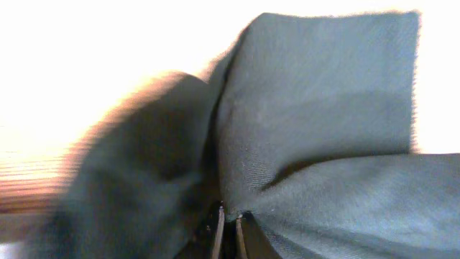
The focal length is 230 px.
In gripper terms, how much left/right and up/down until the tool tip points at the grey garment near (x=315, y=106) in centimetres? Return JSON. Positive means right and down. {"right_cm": 4.9, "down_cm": -2.5}
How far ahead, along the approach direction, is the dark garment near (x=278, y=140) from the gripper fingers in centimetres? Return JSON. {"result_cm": 4.5}
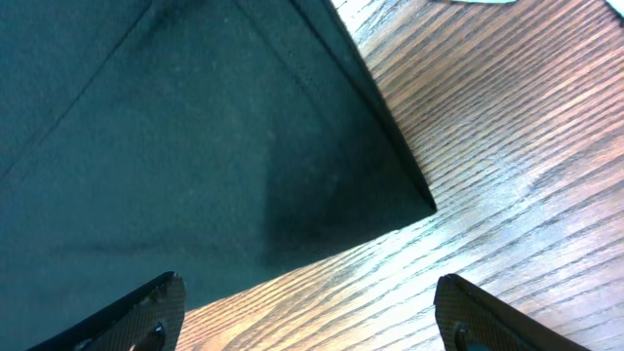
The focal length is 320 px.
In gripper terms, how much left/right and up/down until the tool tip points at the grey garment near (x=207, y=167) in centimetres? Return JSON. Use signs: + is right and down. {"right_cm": -5.2, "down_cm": -0.8}
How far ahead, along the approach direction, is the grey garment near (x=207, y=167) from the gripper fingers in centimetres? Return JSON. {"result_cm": 7.4}
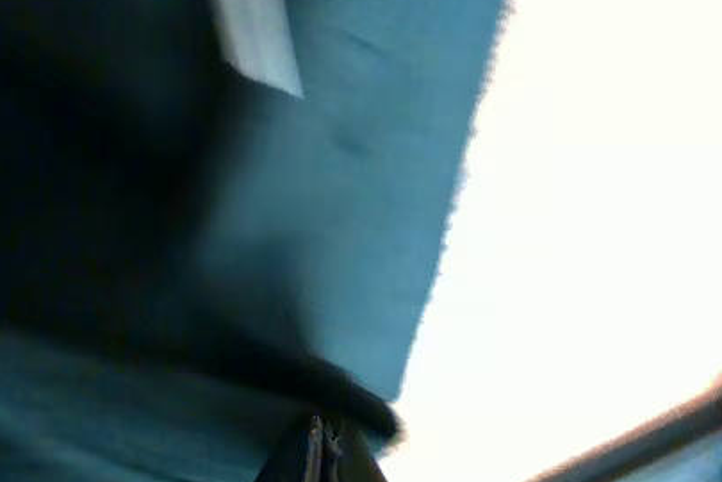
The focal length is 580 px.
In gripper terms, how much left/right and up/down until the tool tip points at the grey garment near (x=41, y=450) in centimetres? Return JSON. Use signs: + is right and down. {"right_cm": -7.7, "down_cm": 4.9}
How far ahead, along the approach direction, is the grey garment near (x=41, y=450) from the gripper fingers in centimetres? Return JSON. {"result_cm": 4.5}
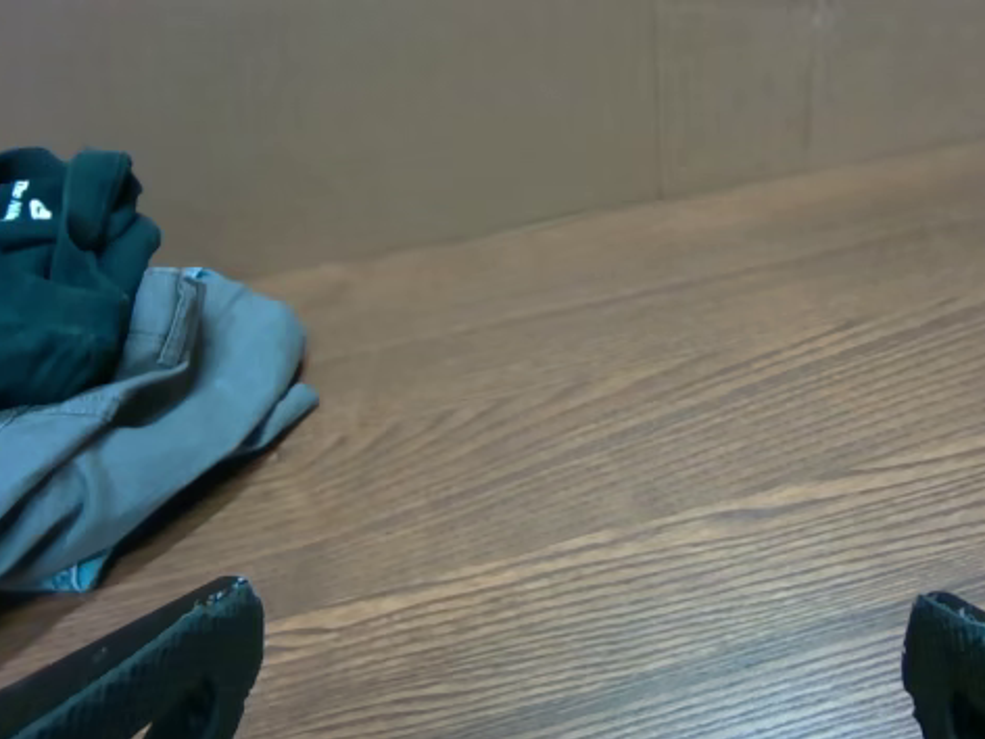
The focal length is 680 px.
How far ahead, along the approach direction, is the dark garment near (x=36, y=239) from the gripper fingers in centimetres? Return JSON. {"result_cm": 24.8}
